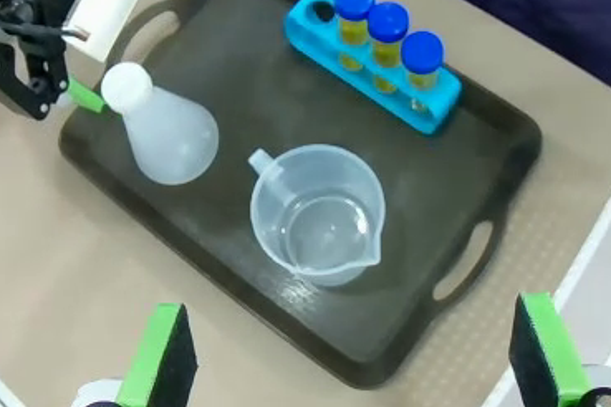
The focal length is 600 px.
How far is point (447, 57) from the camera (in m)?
0.590
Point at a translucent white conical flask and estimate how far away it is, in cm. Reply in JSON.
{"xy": [171, 131], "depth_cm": 48.2}
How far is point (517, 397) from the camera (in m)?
0.480
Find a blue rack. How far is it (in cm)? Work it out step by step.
Pixel: (312, 32)
Edges: (294, 7), (449, 111)
Span in the image = √((449 - 294)² + (111 - 7)²) = 187 px
Physical span ≈ 17.1 cm
Distance = focal length · physical span / span in the image = 600 · 17.1 / 187 = 54.9 cm
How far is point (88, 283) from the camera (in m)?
0.526
